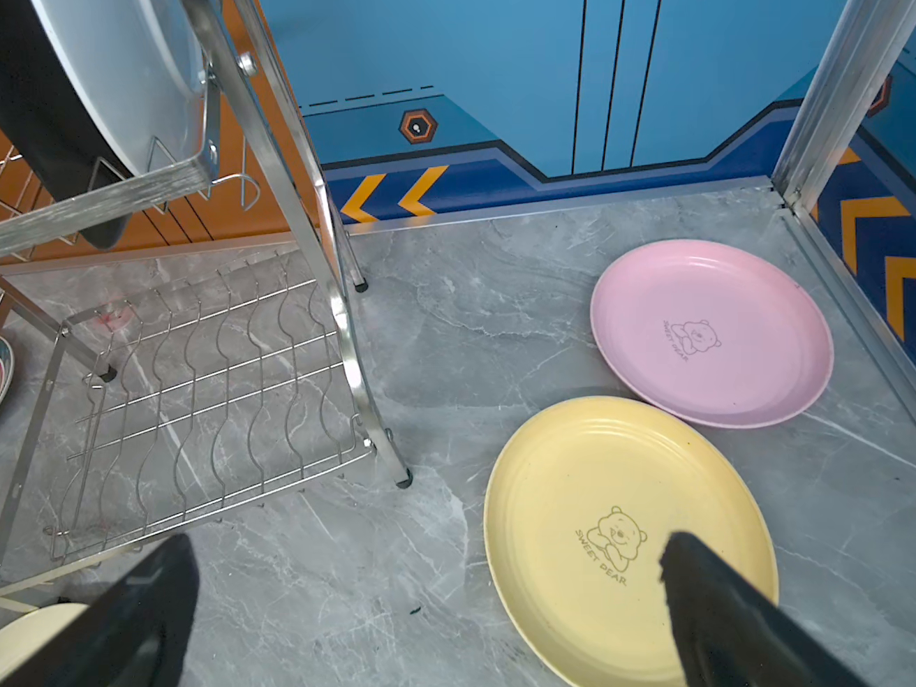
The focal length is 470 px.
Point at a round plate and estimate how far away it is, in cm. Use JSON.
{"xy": [609, 477], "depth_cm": 39.0}
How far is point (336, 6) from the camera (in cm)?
47.3
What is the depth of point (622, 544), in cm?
36.3
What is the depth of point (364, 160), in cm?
60.4
